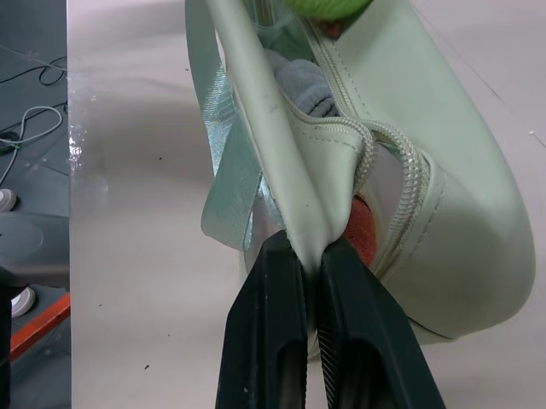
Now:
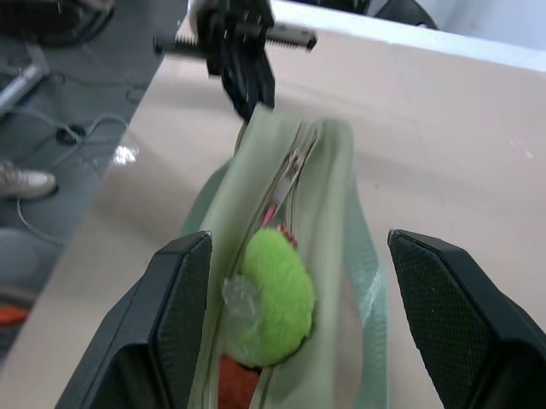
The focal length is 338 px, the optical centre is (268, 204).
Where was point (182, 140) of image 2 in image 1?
[132, 44]
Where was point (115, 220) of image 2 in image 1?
[105, 134]
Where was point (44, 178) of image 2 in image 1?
[1, 195]
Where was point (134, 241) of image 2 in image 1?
[135, 145]
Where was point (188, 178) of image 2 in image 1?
[158, 74]
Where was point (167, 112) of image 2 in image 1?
[102, 25]
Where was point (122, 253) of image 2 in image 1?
[129, 159]
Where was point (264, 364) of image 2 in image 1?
moved
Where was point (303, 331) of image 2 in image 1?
moved
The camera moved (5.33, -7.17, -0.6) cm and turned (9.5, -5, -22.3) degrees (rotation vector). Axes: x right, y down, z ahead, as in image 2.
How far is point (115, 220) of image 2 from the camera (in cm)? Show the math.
Same point in image 1: (105, 134)
Lens distortion: small
With the camera's turn undone = (105, 134) rotated by (-9.5, 5, 22.3) degrees = (169, 144)
Shift in y = 144 - 220 = -76 px
Pixels from centre = 144 - 204 = -60 px
Depth = (focal length × move down - pixels from centre × move ahead) / shift = (338 × (-7.17) - (-60) × (-0.6)) / (-76) = (-2423.46 - 36) / (-76) = -2459.46 / (-76) = 32.4 cm
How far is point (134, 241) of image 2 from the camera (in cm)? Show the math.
Same point in image 1: (135, 145)
Lens distortion: small
With the camera's turn undone = (135, 145) rotated by (-9.5, 5, 22.3) degrees = (190, 163)
Shift in y = 163 - 241 = -78 px
Pixels from centre = 163 - 204 = -41 px
Depth = (focal length × move down - pixels from centre × move ahead) / shift = (338 × (-7.17) - (-41) × (-0.6)) / (-78) = (-2423.46 - 24.6) / (-78) = -2448.06 / (-78) = 31.4 cm
